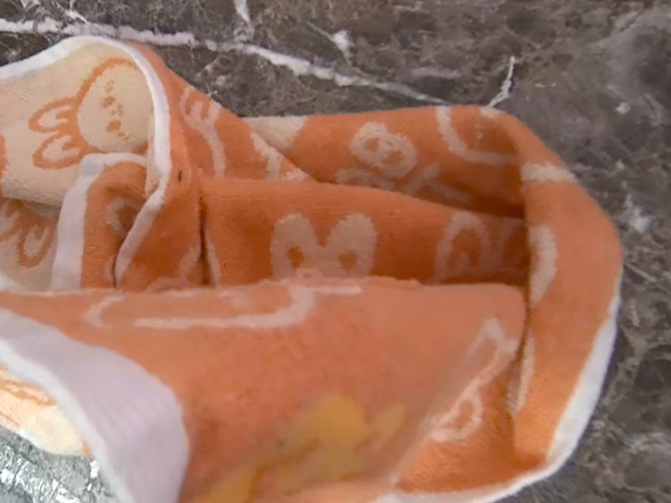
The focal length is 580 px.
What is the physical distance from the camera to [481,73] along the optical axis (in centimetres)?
25.2

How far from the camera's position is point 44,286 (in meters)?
0.240

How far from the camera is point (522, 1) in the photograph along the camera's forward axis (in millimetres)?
253

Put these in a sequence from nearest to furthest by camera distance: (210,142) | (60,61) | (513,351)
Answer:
(513,351) < (210,142) < (60,61)

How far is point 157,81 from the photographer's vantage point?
211 millimetres

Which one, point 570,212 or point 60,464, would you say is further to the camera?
point 60,464

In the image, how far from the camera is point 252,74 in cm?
25.0

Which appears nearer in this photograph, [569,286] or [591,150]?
[569,286]

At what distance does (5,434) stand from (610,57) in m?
0.289

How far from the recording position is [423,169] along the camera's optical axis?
0.743ft

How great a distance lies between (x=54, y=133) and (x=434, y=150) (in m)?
0.157

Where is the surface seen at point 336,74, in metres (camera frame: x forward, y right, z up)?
(0.251, -0.002, 0.069)

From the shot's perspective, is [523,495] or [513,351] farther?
[523,495]

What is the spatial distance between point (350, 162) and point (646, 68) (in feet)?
0.361

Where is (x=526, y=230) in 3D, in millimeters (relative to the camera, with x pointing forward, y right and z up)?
(222, 60, 7)

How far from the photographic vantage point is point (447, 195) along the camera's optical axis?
228 millimetres

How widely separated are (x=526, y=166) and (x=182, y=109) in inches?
4.68

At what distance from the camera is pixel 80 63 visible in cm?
24.2

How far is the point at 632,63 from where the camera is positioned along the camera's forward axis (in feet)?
0.829

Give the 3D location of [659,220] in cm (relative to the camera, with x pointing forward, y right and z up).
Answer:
(25.0, 10.9, 1.1)

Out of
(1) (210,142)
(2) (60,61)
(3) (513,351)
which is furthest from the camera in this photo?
(2) (60,61)

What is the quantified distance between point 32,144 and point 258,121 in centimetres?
10.2
